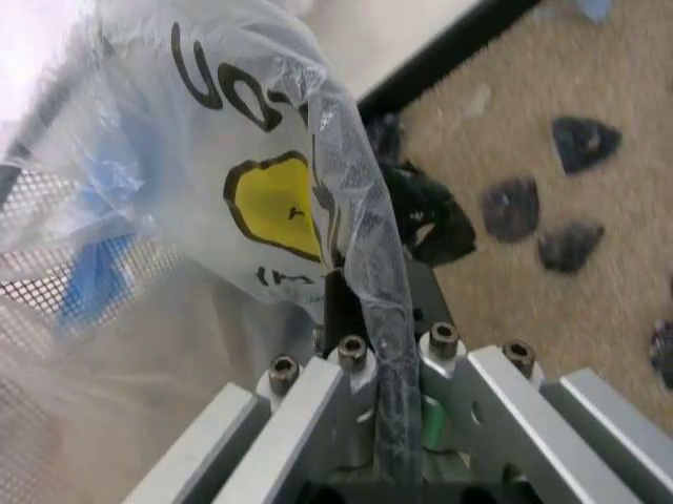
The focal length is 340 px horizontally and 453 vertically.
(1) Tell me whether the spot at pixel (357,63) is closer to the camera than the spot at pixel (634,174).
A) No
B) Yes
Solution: A
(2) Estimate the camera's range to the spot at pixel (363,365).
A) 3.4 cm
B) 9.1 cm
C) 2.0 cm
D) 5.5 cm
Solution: B
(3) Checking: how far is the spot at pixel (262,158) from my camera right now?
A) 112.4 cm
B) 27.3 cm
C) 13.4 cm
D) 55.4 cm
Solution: C
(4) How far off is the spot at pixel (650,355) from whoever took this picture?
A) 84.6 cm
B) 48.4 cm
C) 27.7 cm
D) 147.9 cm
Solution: C
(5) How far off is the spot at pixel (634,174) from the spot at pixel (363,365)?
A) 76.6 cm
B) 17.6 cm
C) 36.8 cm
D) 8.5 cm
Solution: C
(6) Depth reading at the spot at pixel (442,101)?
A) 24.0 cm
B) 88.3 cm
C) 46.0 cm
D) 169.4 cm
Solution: C
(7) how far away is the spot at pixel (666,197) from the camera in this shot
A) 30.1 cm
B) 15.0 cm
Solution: A
